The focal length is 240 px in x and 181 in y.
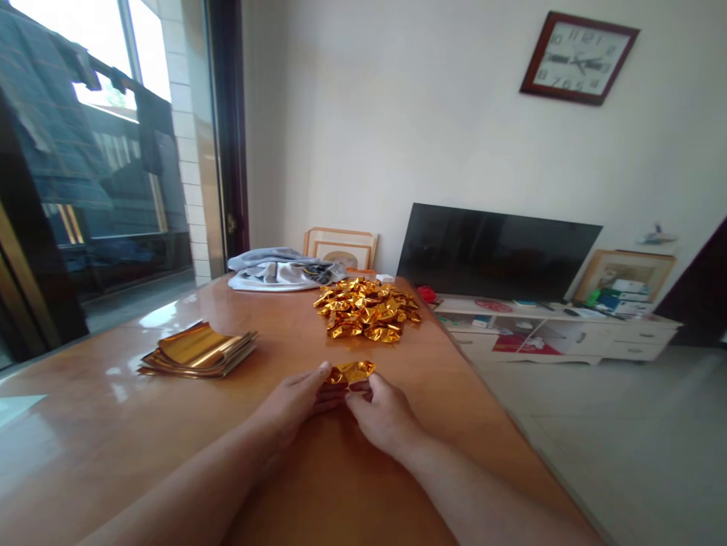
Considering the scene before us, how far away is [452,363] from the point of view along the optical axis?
0.49 metres

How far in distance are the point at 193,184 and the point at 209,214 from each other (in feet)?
0.65

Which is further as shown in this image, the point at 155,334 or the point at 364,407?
the point at 155,334

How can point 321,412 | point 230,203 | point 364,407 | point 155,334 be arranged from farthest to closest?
point 230,203 → point 155,334 → point 321,412 → point 364,407

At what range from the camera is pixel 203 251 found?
1.51m

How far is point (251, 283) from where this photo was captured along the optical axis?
92.5 centimetres

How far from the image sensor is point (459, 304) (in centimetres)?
156.6

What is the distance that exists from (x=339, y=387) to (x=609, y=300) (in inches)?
96.94

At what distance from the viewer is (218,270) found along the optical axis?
150.9cm

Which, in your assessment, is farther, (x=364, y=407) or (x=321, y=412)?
(x=321, y=412)

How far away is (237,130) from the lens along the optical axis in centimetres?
124.6

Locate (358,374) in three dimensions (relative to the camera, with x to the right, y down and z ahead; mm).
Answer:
(-7, 210, 370)

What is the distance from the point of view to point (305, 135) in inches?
52.89

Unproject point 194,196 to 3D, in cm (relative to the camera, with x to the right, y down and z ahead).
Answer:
(-90.5, -54.0, 137.7)

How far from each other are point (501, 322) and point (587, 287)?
32.43 inches

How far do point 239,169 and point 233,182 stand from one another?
9.3 centimetres

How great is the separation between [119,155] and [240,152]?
3.69 meters

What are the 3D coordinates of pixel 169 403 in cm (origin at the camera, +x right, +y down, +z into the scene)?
(-28.6, 25.7, 36.5)

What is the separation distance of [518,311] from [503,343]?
33.7cm

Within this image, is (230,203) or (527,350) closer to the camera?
(230,203)

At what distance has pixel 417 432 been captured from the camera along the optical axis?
262mm

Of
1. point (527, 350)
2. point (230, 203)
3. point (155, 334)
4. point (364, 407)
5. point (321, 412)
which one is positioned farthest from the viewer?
point (527, 350)

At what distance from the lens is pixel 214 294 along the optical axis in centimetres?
156.2
